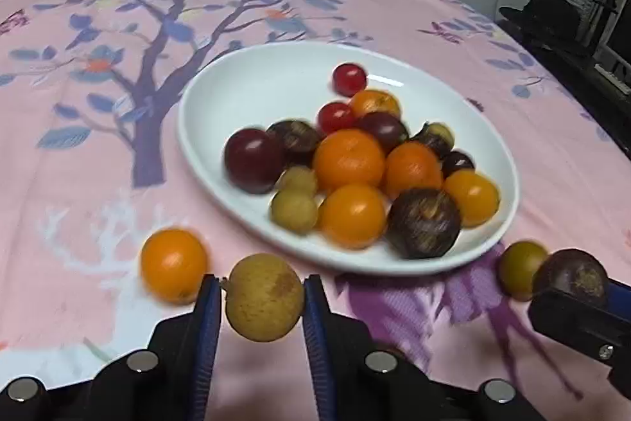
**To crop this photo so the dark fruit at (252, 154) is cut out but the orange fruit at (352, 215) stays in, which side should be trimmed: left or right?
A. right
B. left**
B.

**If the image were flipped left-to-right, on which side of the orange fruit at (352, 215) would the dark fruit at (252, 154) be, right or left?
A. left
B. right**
B.

